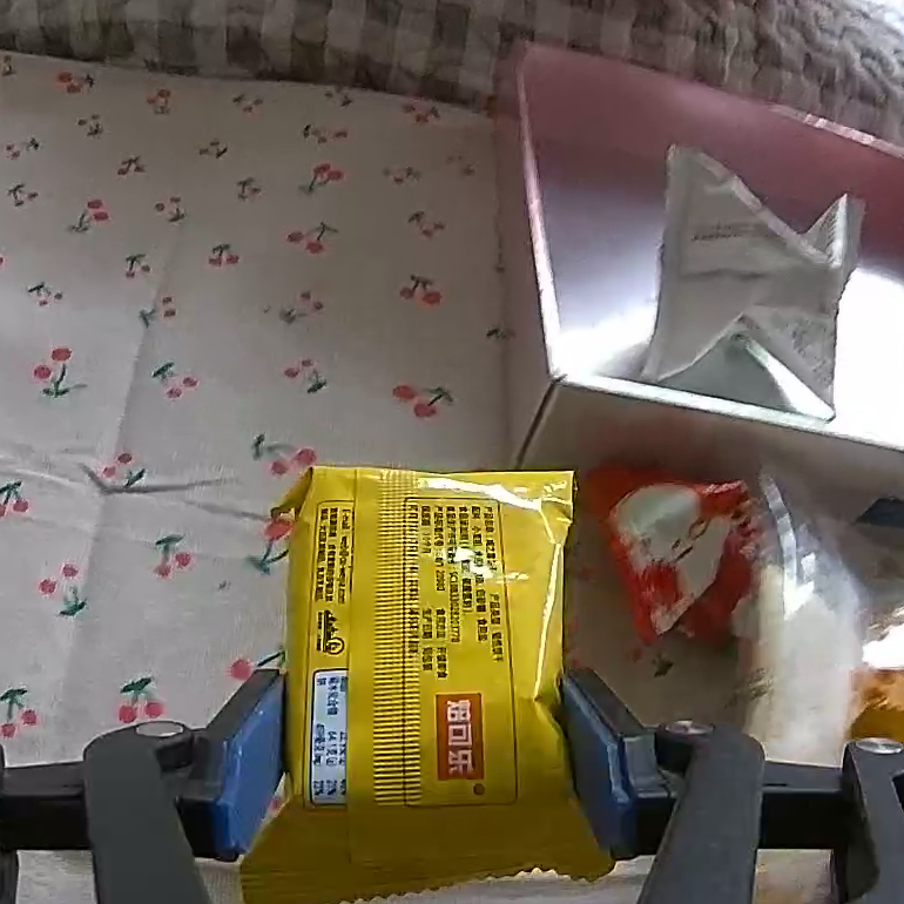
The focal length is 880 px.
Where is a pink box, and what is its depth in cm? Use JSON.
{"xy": [589, 127], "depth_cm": 35.0}
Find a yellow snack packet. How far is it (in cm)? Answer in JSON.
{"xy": [426, 747], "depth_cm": 13.0}
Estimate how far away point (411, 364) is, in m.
0.267
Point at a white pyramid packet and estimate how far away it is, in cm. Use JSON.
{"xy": [746, 291], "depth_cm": 25.1}
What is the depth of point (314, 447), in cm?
24.4
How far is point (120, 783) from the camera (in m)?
0.087
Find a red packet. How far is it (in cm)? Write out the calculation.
Pixel: (674, 534)
Edges: (667, 477), (667, 631)
Size in pixels = 631 - 477 = 154 px
Physical size: about 3.8 cm
Distance = focal length * physical size / size in pixels = 880 * 3.8 / 154 = 21.7 cm
